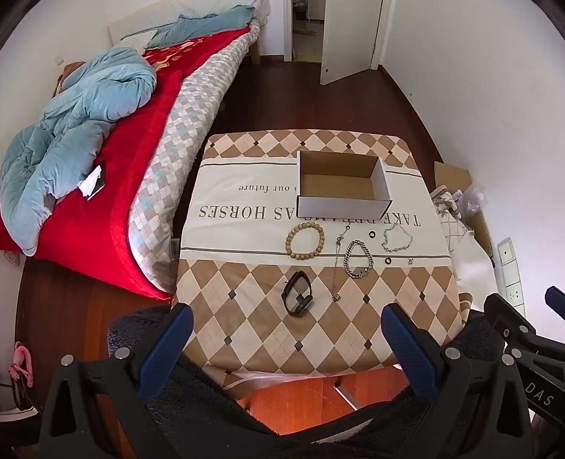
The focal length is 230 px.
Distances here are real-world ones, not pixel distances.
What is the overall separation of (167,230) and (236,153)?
0.258 m

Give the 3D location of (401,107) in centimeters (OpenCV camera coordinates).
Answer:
(93.4, -98.0, 145.0)

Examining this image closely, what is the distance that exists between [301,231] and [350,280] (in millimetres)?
134

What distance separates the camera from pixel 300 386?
66.5cm

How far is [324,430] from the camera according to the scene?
0.299 m

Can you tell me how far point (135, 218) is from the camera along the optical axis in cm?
44.8

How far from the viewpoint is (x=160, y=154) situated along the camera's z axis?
0.543 meters

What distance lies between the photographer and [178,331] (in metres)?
0.090

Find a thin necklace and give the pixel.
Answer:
(336,297)

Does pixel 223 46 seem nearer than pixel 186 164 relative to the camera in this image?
No

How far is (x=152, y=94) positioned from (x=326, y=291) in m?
0.907

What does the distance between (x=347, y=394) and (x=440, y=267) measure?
47.7 cm

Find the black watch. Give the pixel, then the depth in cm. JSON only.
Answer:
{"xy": [297, 294], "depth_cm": 39.1}

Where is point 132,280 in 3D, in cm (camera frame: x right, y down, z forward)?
(-41.0, 13.5, 51.5)

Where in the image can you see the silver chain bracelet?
(356, 260)

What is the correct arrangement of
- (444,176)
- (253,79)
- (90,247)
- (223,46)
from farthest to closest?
(253,79) → (223,46) → (444,176) → (90,247)

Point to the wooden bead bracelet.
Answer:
(305, 240)

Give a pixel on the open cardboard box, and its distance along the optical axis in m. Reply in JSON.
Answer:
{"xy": [341, 204], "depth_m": 0.416}

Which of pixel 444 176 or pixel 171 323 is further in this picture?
pixel 444 176

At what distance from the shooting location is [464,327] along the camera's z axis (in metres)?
0.332

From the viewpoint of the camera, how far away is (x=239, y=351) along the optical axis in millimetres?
345

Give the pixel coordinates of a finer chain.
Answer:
(398, 238)

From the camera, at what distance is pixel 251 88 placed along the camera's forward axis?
1.549 meters
